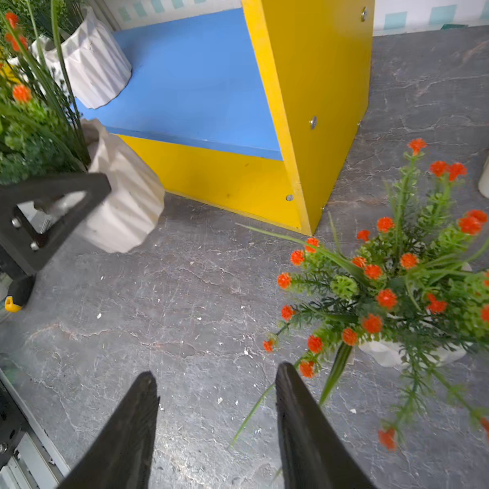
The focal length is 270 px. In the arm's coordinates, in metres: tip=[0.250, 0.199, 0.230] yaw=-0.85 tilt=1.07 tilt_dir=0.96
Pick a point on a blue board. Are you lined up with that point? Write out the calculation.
Blue board: pixel (193, 99)
Where the gripper would land if it went straight down: (300, 411)
Gap right in the image: about -0.053 m
Gap up in the image: about 0.284 m
Image right, in the arm's axes = (cos(yaw), sin(yaw)) = (cos(-0.85), sin(-0.85)) = (0.660, -0.751)
Image up, in the arm's axes = (-sin(yaw), cos(yaw)) = (0.751, 0.660)
Move = gap right * image right + gap up * image up = -0.053 * (0.660, -0.751) + 0.284 * (0.751, 0.660) = (0.178, 0.227) m
Goal = tip + move = (0.250, 0.199) + (0.178, 0.227) = (0.428, 0.426) m
Length of the move = sqrt(0.178^2 + 0.227^2) = 0.288 m
Lined up (within 0.02 m)? 0.288 >= 0.02, so no
